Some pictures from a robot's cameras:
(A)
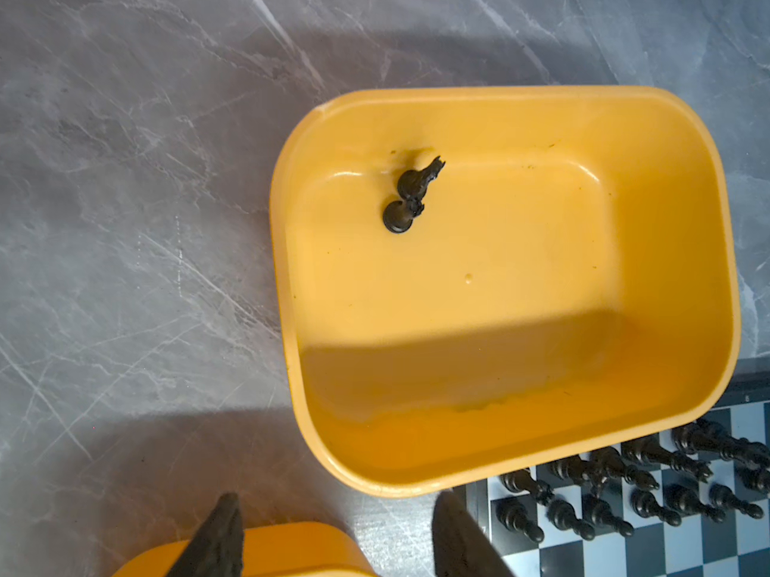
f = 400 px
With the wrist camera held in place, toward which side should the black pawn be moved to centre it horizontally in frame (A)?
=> Left
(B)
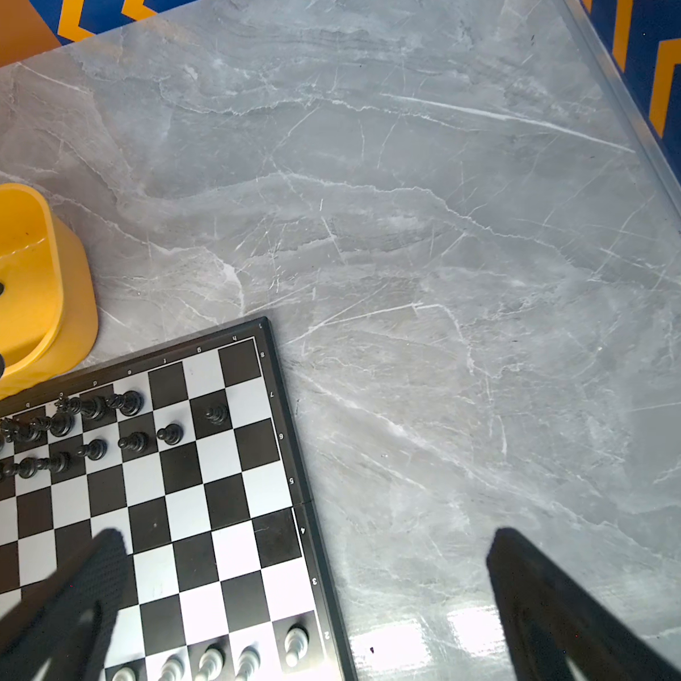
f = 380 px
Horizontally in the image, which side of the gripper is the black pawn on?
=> Left
